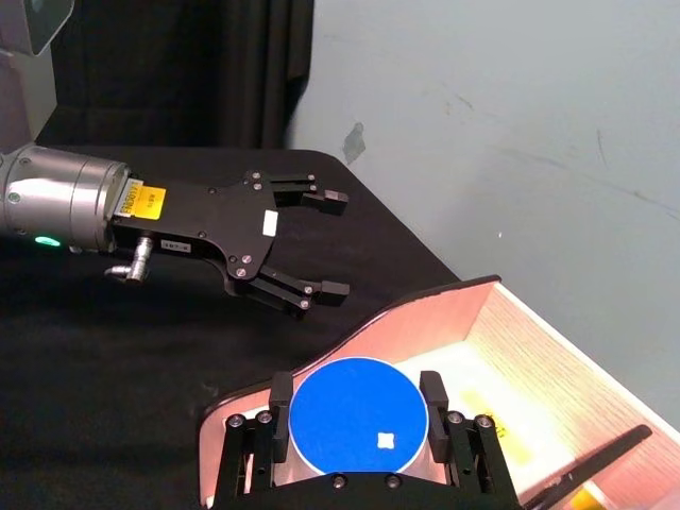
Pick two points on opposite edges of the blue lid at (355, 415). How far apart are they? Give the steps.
True size ≈ 4.7 cm
Opposite edges: (290, 417), (426, 413)
Size in the image = √((426 - 290)² + (417 - 413)²) = 136 px
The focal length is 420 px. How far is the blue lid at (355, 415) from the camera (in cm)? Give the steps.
Distance from the camera = focal length · true size / size in the image = 420 · 4.7 / 136 = 14.5 cm
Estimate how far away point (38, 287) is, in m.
0.370
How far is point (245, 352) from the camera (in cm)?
35.7
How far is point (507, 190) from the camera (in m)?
0.445
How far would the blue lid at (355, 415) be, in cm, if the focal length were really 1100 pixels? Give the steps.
Distance from the camera = focal length · true size / size in the image = 1100 · 4.7 / 136 = 38.0 cm
